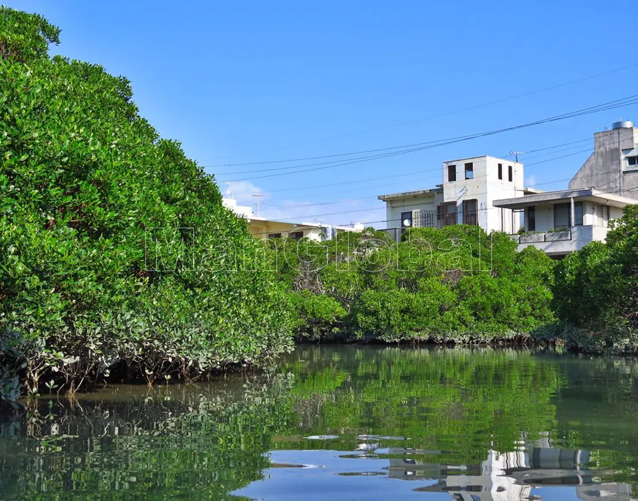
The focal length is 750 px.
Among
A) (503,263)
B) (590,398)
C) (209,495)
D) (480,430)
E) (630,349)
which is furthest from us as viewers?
(503,263)

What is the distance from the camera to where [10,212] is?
1112 centimetres

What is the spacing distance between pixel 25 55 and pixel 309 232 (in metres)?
42.9

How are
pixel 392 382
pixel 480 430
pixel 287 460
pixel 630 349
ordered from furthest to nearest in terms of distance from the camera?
pixel 630 349 > pixel 392 382 > pixel 480 430 > pixel 287 460

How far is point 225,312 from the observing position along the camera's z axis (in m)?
15.1

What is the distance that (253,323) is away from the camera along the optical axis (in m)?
16.1

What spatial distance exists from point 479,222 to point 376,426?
4049 centimetres

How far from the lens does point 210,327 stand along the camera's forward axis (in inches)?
572

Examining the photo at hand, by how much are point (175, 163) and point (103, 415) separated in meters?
7.57

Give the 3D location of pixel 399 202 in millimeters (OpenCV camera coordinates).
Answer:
(5880, -3519, 55156)

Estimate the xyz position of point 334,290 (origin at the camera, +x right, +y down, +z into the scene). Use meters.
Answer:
(0.75, 1.90, 35.53)

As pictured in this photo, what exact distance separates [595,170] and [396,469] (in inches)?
1717

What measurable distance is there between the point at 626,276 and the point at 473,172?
27076 millimetres

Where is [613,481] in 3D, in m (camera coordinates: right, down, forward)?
(2.61, 2.05, 6.67)

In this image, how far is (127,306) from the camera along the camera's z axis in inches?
516

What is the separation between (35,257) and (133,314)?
271 cm

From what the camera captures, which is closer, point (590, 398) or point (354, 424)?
point (354, 424)

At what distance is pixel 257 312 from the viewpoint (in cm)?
1650

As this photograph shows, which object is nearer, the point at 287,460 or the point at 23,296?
the point at 287,460

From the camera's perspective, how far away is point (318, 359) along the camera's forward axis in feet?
80.5

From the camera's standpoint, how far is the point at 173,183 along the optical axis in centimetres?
1588

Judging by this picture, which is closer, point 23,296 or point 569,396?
point 23,296

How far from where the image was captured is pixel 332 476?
7008 mm
